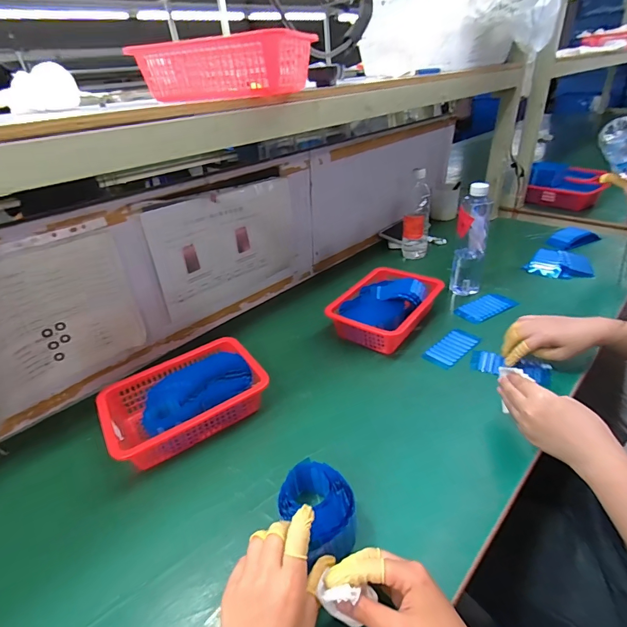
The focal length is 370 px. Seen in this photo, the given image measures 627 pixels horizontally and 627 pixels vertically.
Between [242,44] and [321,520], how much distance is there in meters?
0.54

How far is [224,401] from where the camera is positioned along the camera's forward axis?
544 millimetres

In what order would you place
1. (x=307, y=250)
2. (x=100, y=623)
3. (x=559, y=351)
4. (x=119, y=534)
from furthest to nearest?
1. (x=307, y=250)
2. (x=559, y=351)
3. (x=119, y=534)
4. (x=100, y=623)

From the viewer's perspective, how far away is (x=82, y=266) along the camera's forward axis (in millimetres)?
553

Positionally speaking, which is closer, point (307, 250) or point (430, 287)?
point (430, 287)

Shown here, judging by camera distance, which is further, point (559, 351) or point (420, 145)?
point (420, 145)

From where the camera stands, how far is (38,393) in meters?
0.59

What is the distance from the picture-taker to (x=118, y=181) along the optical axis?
55.7cm

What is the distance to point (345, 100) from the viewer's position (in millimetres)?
570

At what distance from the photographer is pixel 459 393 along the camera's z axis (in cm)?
61.3

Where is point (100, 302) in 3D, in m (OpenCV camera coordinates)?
(-0.341, -0.018, 0.595)

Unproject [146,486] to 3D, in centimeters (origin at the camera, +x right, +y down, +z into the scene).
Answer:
(-23.0, 23.9, 51.5)

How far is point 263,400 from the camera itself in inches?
23.46

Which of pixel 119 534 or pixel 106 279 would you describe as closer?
pixel 119 534

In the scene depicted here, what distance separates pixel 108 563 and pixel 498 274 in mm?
1178

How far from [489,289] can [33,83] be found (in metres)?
0.93

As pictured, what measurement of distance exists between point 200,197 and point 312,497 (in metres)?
0.51

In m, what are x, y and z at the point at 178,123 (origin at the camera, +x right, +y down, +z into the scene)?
(-0.158, -0.222, 0.435)

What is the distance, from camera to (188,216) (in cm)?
64.8

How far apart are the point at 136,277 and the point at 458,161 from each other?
2.02 metres

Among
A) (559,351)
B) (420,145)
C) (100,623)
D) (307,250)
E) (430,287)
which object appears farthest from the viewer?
(420,145)

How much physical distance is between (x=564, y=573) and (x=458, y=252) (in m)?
0.60

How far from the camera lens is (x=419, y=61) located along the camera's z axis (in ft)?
2.97
